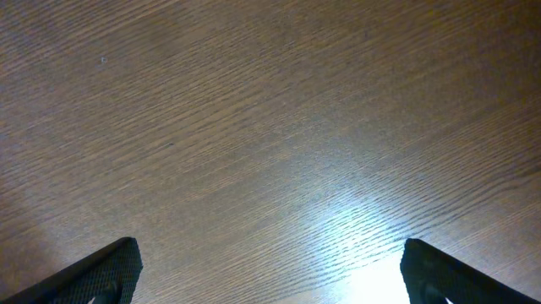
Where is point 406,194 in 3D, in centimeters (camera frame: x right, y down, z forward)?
(12.9, 4.1, 25.4)

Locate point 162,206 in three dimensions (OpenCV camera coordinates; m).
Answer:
(-0.086, 0.045, 0.223)

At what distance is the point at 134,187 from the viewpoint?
8.55 inches

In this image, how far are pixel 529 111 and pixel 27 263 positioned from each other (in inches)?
18.03

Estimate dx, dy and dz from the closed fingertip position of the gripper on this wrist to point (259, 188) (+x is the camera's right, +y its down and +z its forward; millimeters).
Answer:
(-7, -3, 138)

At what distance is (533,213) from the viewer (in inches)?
11.04

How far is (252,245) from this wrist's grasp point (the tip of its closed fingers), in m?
0.155

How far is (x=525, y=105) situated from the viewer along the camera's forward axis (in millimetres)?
255

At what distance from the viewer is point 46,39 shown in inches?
7.47

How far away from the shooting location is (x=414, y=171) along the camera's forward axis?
25.1 centimetres

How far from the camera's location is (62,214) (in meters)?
0.213

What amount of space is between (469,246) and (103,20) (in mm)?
383

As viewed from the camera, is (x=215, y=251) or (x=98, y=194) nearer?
(x=98, y=194)

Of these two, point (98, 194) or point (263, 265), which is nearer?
point (98, 194)

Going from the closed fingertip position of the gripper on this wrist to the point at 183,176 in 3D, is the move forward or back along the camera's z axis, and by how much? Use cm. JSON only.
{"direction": "forward", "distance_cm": 12.7}

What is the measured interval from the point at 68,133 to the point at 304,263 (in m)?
0.223

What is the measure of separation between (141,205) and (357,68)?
0.209 meters

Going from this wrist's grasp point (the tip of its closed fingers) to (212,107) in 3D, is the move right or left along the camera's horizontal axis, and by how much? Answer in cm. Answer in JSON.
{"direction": "left", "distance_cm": 4.3}

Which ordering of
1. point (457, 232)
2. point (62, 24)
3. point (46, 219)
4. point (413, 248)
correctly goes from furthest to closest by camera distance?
point (457, 232), point (46, 219), point (62, 24), point (413, 248)

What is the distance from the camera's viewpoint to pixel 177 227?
22.9 cm

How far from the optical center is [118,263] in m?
0.082

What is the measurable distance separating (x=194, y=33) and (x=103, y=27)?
0.063 m

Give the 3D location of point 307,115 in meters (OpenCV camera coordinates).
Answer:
(0.032, -0.029, 0.227)

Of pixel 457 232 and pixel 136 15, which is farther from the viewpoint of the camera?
pixel 457 232

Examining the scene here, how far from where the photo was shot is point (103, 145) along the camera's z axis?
0.208 meters

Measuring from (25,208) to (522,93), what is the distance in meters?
0.435

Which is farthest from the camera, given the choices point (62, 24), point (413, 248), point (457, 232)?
point (457, 232)
